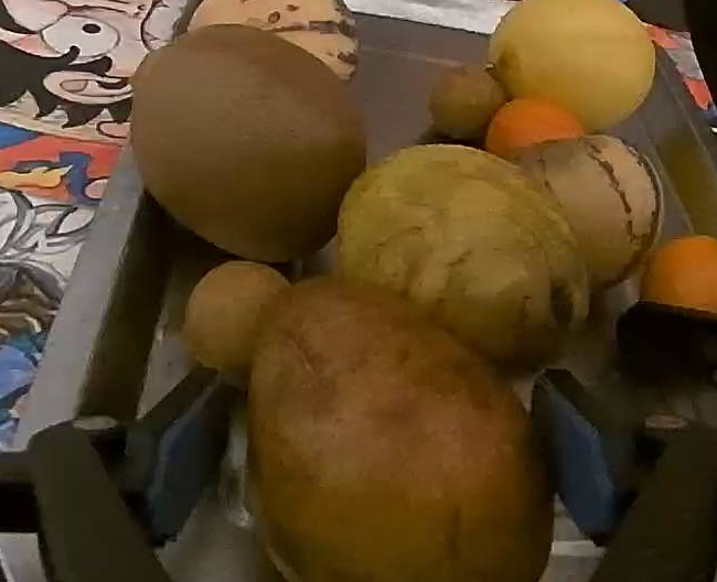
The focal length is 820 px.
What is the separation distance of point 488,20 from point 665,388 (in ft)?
0.65

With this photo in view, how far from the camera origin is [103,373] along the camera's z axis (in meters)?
0.17

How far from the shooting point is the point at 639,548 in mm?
74

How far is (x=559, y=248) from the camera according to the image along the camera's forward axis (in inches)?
6.44

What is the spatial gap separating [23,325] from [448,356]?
100 mm

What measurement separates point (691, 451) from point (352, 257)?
0.10 meters

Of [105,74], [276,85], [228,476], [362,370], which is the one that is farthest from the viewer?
[105,74]

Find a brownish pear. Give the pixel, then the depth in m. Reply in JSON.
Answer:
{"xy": [395, 446], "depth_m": 0.124}

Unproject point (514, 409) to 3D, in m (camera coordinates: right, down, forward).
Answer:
(0.026, 0.020, 0.133)

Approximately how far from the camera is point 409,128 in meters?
0.28

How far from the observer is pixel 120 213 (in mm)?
199

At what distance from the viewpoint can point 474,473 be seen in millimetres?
122

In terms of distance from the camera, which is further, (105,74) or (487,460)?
(105,74)

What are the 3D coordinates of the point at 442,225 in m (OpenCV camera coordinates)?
(0.017, -0.013, 0.166)

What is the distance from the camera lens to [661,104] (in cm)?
30.8

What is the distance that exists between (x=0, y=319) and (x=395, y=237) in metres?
0.09

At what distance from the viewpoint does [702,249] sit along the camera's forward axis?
8.17 inches

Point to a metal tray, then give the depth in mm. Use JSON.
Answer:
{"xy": [686, 166], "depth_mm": 283}

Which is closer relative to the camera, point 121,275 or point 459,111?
point 121,275
